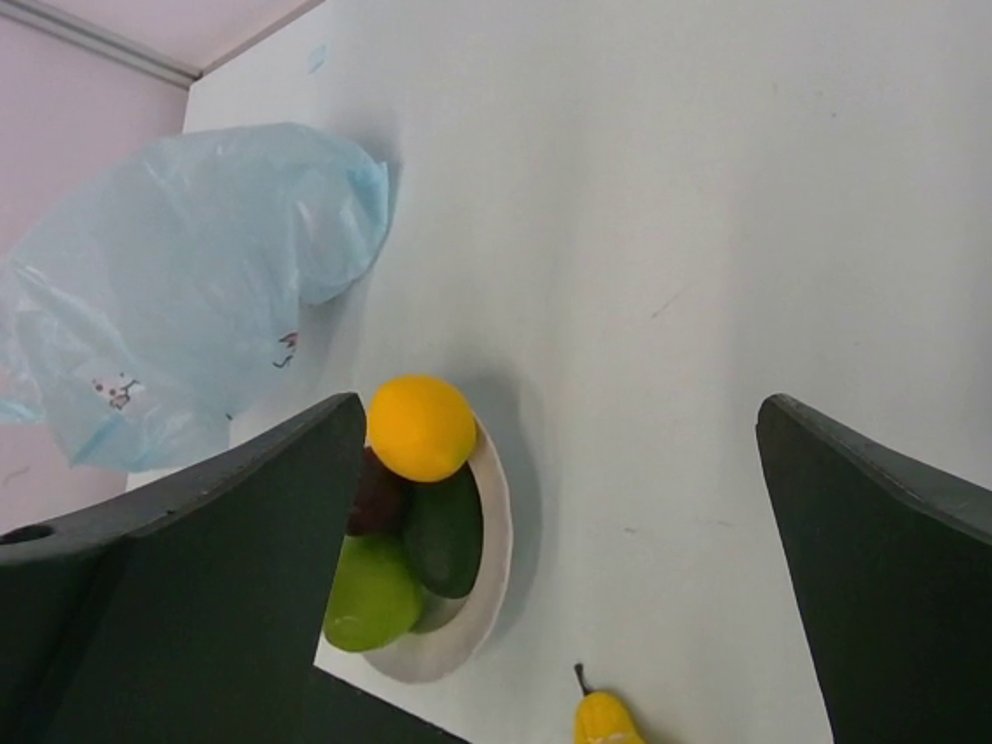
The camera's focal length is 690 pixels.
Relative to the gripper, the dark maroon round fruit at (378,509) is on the left.
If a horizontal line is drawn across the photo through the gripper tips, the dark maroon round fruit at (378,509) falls below it.
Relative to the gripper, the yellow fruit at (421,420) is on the left.
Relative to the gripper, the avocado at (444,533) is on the left.
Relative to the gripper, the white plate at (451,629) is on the left.
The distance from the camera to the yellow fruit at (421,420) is 42.9 cm.
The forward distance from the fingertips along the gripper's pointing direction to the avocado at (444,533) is 9.8 cm.
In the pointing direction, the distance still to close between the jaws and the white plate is 5.2 cm.
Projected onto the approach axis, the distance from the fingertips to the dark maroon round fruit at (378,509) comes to 10.9 cm.
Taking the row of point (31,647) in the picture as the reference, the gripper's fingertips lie above it.
